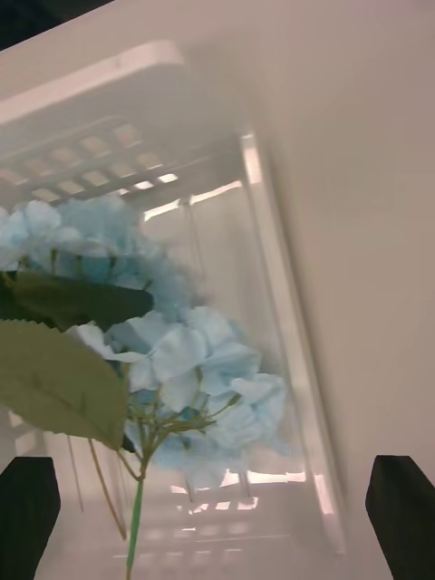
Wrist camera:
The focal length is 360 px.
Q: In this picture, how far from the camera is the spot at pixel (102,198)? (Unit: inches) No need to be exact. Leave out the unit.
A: 10
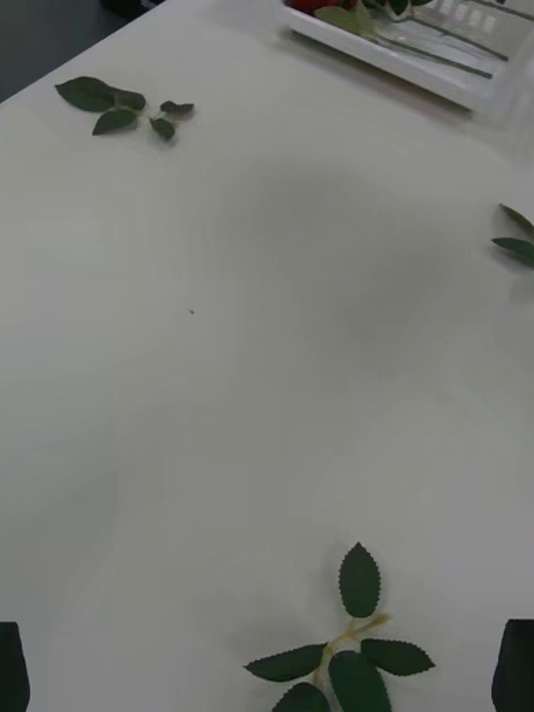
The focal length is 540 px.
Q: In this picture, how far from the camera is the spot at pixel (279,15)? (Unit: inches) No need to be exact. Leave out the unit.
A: 30
